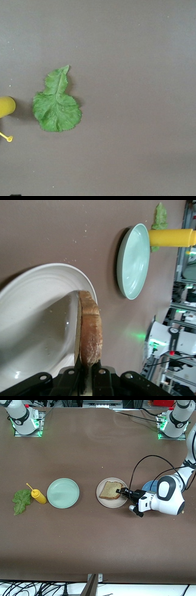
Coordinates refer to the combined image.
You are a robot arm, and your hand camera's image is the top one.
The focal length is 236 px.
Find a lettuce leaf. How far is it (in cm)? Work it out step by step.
Position in the image: (57, 102)
Endpoints: (47, 75), (62, 131)
Size in the image = √((62 - 47)² + (131 - 75)²) = 58 px
Physical size ≈ 14.8 cm
Distance from the camera = focal length · physical size / size in the image = 236 · 14.8 / 58 = 60.2 cm
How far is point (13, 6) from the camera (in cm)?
55.9
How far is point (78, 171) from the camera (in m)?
0.636
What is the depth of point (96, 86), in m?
0.596
